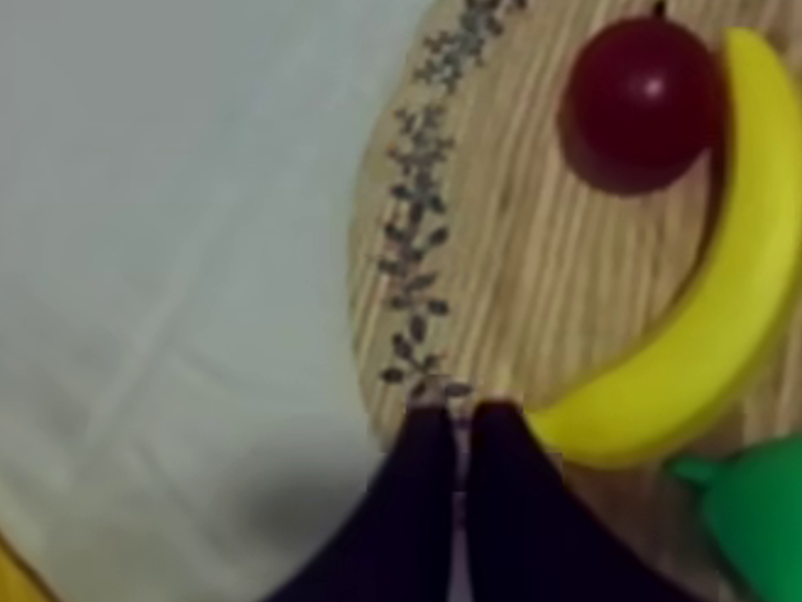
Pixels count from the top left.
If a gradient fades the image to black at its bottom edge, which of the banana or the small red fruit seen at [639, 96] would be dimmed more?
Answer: The banana
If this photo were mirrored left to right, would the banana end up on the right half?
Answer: No
